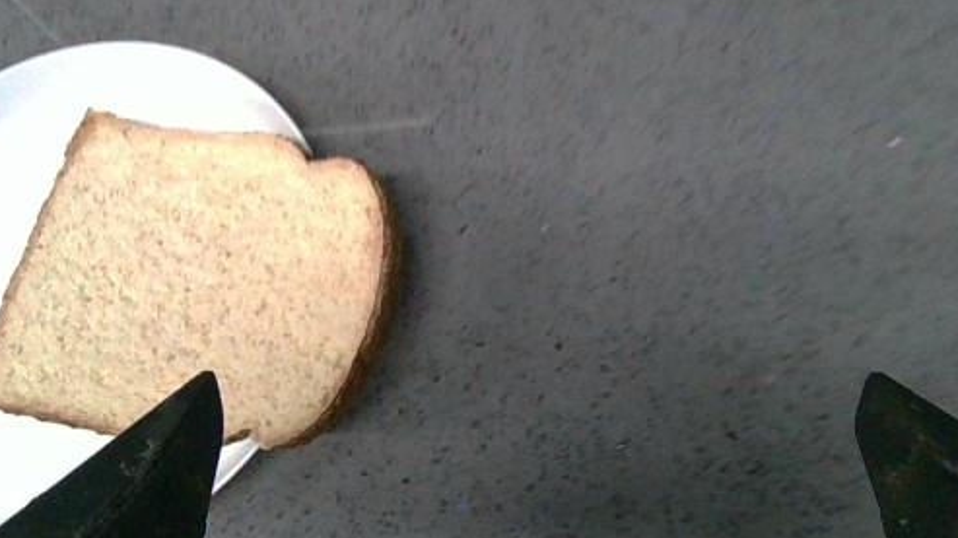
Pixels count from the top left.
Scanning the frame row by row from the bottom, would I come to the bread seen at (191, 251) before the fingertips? no
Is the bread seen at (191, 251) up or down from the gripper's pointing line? down
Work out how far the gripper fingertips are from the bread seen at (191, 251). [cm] 18.1
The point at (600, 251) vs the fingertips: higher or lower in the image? higher
